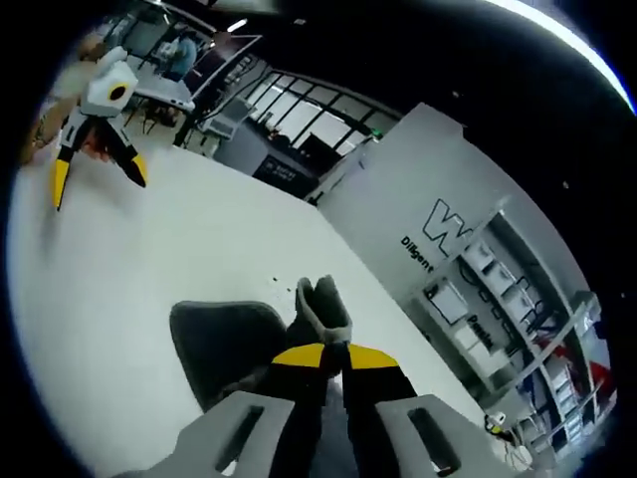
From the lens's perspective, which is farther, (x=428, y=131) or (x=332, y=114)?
(x=332, y=114)

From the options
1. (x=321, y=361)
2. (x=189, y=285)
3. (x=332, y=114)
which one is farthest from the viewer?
(x=332, y=114)

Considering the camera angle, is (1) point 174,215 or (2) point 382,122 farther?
(2) point 382,122

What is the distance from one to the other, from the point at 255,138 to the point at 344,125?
2.261m

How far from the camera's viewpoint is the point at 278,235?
0.535 meters

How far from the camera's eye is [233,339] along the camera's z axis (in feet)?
0.717

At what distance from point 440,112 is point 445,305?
253.0cm

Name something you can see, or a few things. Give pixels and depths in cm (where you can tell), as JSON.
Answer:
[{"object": "towel", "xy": [320, 311]}, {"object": "cloth", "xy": [224, 344], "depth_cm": 20.4}]

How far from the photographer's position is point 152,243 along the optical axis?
21.9 centimetres

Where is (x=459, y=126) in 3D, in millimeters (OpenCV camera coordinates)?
(1764, -1639, 2109)

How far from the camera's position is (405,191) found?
2463 mm

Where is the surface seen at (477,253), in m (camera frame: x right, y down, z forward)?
(1.424, 0.055, 1.669)

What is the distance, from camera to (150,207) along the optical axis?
252mm

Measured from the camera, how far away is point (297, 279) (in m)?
0.447

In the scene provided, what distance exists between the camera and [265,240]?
471 mm

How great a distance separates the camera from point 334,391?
259 millimetres

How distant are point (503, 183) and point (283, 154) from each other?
2.700 meters

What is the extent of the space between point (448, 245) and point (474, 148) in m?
1.372
